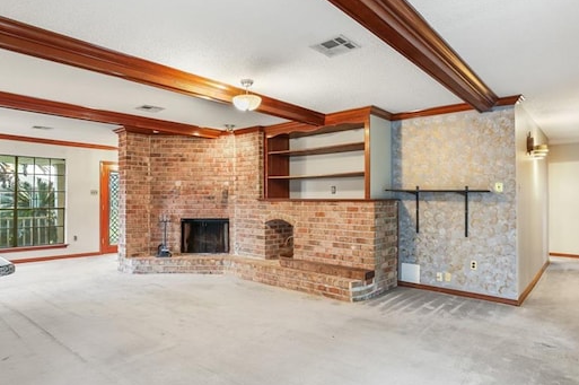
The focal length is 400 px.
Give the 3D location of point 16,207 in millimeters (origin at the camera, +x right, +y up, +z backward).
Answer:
(-5002, -268, -7062)

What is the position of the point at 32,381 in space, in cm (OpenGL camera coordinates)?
(-171, -125, -255)

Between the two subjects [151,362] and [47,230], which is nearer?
[151,362]

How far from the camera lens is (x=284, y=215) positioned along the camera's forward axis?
19.5ft

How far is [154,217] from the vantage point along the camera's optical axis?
6.66 metres

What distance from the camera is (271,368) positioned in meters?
2.80

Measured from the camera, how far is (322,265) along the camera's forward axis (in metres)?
5.19

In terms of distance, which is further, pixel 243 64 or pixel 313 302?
pixel 313 302

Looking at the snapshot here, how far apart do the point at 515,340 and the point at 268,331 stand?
83.0 inches

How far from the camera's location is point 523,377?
2752mm

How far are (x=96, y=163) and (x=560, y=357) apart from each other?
8081 mm

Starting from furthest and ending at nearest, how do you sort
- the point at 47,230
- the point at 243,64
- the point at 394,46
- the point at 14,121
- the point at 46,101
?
the point at 47,230 → the point at 14,121 → the point at 46,101 → the point at 243,64 → the point at 394,46

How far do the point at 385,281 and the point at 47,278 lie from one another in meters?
4.86

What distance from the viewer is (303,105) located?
4.96 metres

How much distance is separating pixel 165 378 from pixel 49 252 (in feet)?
20.0

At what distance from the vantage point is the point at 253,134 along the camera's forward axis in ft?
21.1

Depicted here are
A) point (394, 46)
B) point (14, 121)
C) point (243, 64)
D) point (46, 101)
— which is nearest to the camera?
point (394, 46)

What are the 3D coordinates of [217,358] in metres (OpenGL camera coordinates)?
(-0.55, -1.25, -2.96)

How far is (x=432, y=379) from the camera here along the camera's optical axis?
2689 millimetres

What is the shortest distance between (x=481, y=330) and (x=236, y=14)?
3375mm

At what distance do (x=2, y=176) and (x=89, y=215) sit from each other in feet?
5.45

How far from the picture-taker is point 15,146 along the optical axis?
7.00 meters
